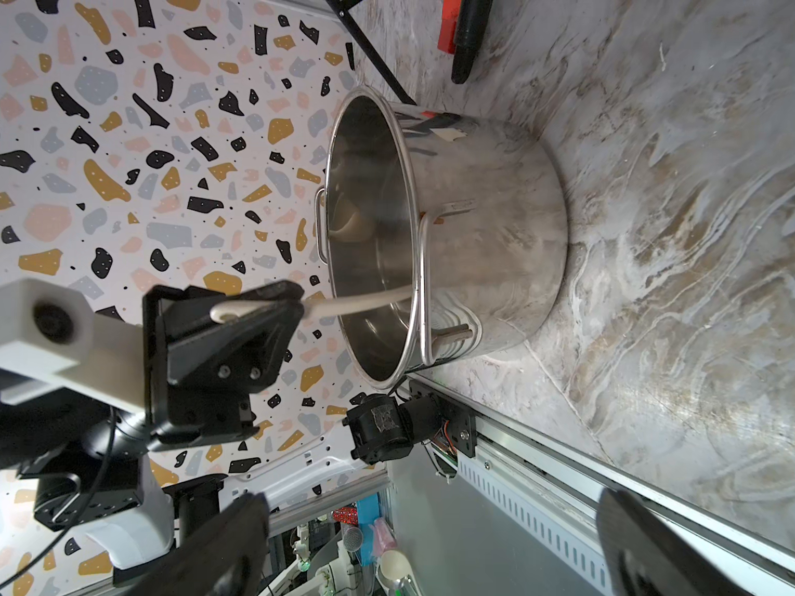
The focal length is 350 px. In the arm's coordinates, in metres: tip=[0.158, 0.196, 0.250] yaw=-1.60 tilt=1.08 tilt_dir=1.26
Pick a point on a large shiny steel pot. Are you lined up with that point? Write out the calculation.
Large shiny steel pot: at (441, 215)
Spot straight below the gripper: (787, 359)
Error right in the picture: about -0.154 m
Error up in the picture: about 0.079 m
Picture right, in the arm's axes = (cos(yaw), sin(yaw)) = (cos(-1.60), sin(-1.60)) = (-0.029, -1.000)
Picture up, in the arm's axes = (-sin(yaw), cos(yaw)) = (1.000, -0.029)
Move = error right * picture right + error up * picture up = -0.154 * (-0.029, -1.000) + 0.079 * (1.000, -0.029) = (0.083, 0.152) m
New position = tip + move = (0.158, 0.196) + (0.083, 0.152) = (0.241, 0.348) m
Distance to move = sqrt(0.083^2 + 0.152^2) = 0.173 m
Lined up (within 0.02 m)? 0.173 >= 0.02, so no
